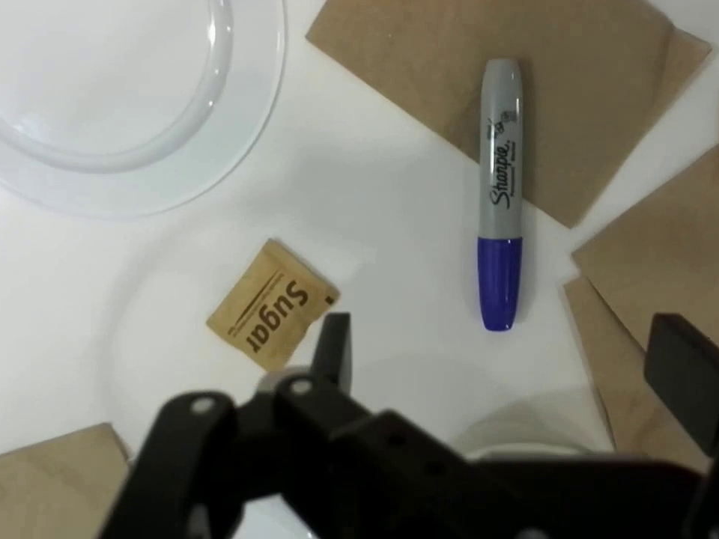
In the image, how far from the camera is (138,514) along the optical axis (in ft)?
0.274

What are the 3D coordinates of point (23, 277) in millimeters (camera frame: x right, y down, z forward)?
(-180, 4, 309)

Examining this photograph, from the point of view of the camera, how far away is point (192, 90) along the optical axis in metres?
0.277

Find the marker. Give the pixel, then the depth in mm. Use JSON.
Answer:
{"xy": [499, 186], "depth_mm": 269}

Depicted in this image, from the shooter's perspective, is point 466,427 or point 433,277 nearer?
point 433,277

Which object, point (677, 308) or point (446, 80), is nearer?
point (446, 80)

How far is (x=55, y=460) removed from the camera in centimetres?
33.3

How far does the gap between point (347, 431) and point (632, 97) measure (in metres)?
0.246

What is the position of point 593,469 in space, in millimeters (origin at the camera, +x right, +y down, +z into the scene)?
(40, 34, 91)

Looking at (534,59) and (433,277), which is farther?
(433,277)

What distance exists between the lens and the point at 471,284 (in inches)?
11.61

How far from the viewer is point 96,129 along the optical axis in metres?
0.285

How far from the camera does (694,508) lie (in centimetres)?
7.2

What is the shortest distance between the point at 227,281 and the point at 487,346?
0.147 m

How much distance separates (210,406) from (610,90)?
0.246 meters

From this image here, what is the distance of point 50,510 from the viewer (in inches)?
13.38

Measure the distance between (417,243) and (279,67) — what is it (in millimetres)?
112

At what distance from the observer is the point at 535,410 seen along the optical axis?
313 millimetres
